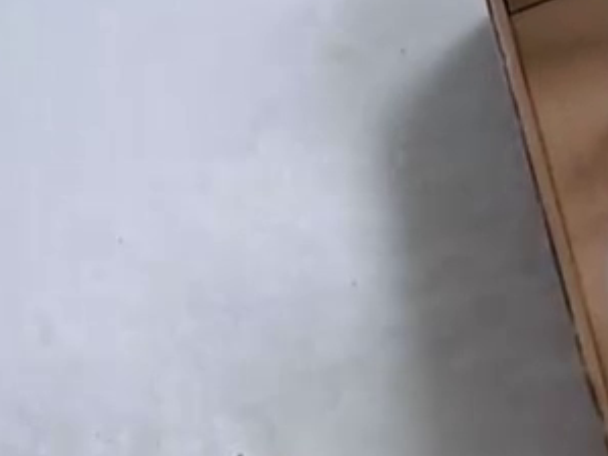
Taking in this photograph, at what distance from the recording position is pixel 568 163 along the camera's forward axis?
198 millimetres

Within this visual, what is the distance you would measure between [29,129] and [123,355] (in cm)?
8.1

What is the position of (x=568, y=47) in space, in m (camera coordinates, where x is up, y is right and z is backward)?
(0.040, 0.060, -0.212)

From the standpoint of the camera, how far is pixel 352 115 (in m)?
0.225

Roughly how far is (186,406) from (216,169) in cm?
6.2

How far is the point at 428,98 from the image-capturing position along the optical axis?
22.1cm

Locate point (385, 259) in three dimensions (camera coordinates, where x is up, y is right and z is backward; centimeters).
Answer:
(-0.7, 1.8, -20.2)

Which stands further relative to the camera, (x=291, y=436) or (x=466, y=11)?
(x=466, y=11)

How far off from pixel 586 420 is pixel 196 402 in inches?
3.25

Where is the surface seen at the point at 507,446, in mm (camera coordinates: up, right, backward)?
(-42, 39, -173)

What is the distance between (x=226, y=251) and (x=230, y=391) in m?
0.036

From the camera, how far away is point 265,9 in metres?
0.253

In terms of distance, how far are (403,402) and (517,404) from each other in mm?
23

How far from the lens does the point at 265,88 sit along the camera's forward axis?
239 mm

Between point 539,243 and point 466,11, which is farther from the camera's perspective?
point 466,11

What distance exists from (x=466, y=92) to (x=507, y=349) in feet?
0.216

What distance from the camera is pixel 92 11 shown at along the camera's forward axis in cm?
27.5

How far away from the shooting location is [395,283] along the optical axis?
0.651ft

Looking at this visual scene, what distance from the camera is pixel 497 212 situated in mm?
199

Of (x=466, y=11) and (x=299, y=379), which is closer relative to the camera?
(x=299, y=379)

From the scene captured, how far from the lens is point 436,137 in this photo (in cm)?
21.4
